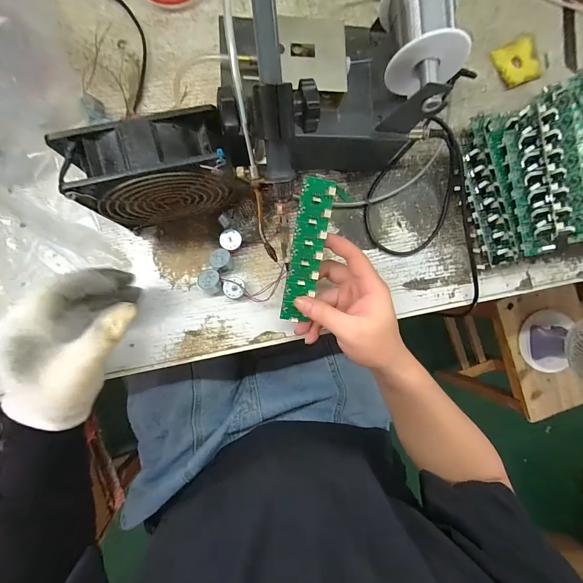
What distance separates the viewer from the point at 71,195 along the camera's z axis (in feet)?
0.678

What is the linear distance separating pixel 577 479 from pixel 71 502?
161.6cm

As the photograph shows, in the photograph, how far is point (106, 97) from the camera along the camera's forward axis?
0.316 meters

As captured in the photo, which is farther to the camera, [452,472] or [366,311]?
[452,472]

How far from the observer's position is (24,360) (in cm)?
20.3

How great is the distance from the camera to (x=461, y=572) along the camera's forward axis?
228 millimetres

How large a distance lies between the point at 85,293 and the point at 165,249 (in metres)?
0.102

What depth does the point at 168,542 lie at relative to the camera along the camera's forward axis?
1.011 feet

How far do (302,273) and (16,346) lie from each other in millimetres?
225

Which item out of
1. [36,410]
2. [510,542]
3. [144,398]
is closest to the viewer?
[36,410]

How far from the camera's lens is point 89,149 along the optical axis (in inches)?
8.11

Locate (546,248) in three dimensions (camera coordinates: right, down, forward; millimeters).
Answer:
(267, -45, 304)

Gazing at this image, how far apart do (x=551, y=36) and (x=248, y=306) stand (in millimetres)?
532

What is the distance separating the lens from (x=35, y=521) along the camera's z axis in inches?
10.60

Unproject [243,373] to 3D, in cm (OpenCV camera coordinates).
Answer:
(-8.0, 13.7, 48.9)

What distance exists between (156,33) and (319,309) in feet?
1.171

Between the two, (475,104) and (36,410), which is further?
(475,104)

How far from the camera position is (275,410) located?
396mm

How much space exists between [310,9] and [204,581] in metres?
0.596

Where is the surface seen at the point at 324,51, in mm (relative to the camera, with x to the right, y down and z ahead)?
(29, -208, 252)

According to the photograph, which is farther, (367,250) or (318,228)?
(367,250)

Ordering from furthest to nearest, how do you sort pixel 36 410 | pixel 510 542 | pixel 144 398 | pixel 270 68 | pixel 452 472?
1. pixel 144 398
2. pixel 452 472
3. pixel 510 542
4. pixel 36 410
5. pixel 270 68

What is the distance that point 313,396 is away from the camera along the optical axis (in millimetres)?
407
